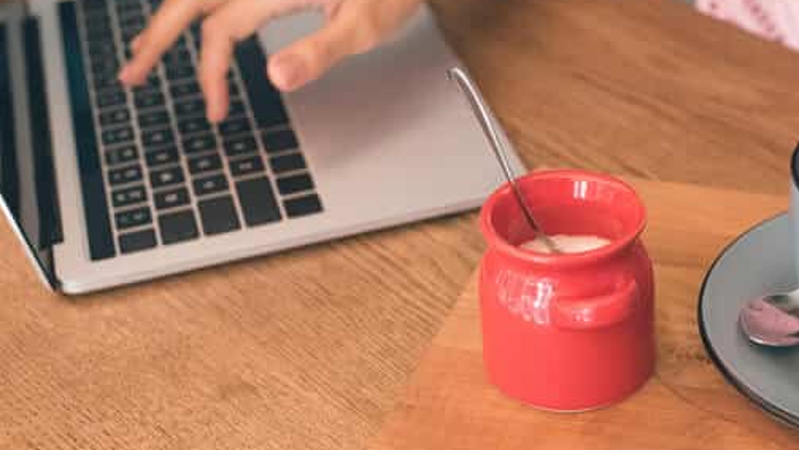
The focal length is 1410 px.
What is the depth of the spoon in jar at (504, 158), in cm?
66.4
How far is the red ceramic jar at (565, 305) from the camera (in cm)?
60.4
